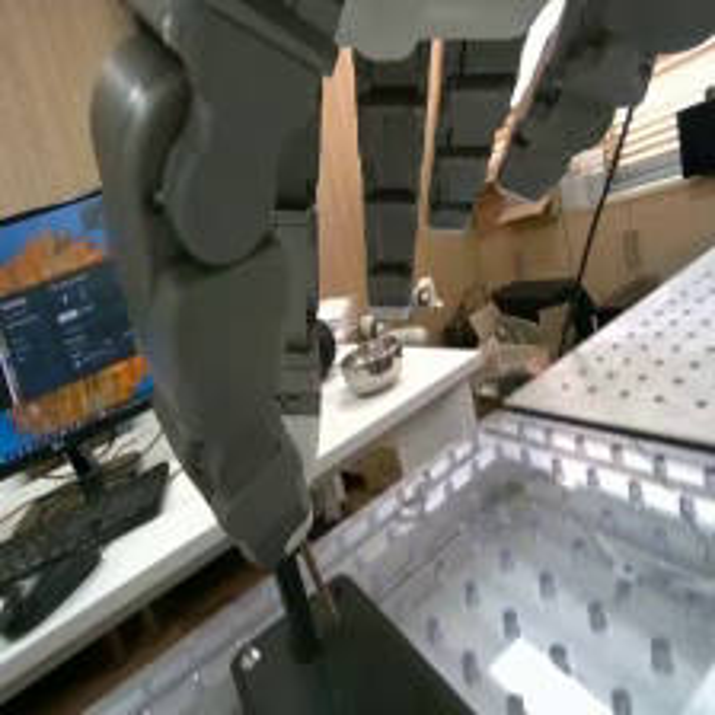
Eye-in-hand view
Prompt: How much distance separates the camera from the point at x=687, y=256?
(A) 0.66 m (B) 1.21 m (C) 4.06 m (D) 2.22 m
Response: (D) 2.22 m

Prompt: I'm checking: the point at x=675, y=266 further than 1 m from the camera?
(A) No (B) Yes
Response: (B) Yes

Prompt: How far back from the lens is the point at x=75, y=158?
(A) 2.21 m (B) 1.09 m (C) 1.55 m (D) 3.15 m
Response: (A) 2.21 m

Prompt: Need depth of the point at x=378, y=537 from the camera.
(A) 0.28 m (B) 1.64 m (C) 0.91 m (D) 0.51 m
Response: (A) 0.28 m

Prompt: Which object has the greater depth, the point at x=368, y=671 or the point at x=537, y=349?
(A) the point at x=537, y=349 (B) the point at x=368, y=671
Response: (A) the point at x=537, y=349

Prompt: How long would a straight line from the point at x=537, y=349 to the point at x=553, y=662 be?
(A) 2.32 m (B) 1.29 m
Response: (A) 2.32 m

